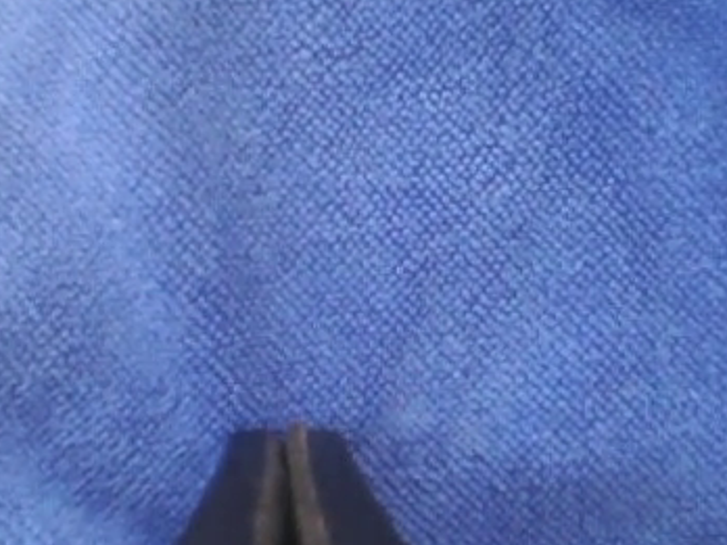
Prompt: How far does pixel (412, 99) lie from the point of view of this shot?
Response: roughly 12.1 centimetres

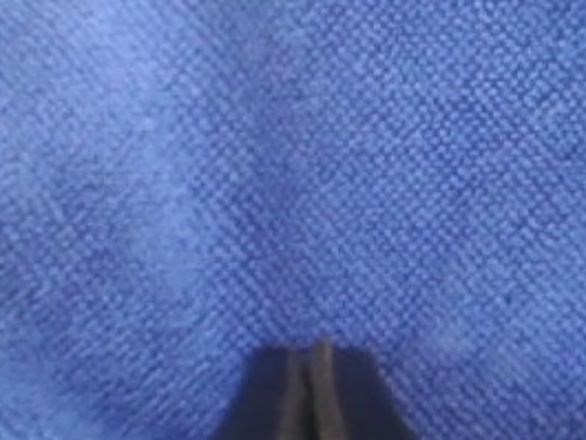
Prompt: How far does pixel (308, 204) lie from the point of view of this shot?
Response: roughly 12.0 centimetres

